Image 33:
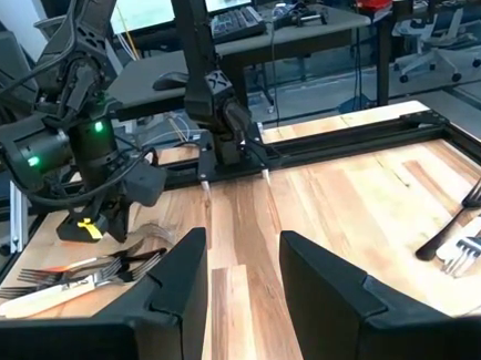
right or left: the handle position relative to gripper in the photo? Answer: left
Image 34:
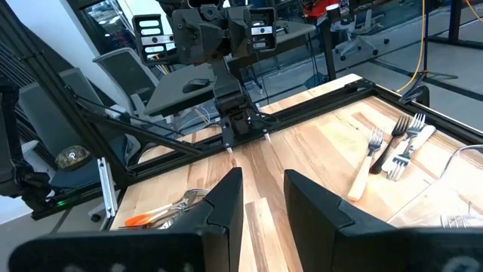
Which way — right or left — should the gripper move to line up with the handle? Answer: right
